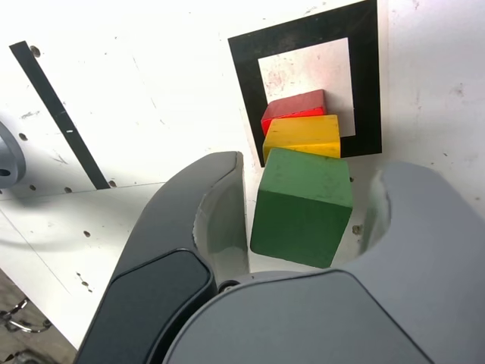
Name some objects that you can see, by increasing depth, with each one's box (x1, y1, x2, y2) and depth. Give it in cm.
1. yellow block: [263, 115, 340, 161], 16.0 cm
2. red block: [261, 89, 327, 136], 19.3 cm

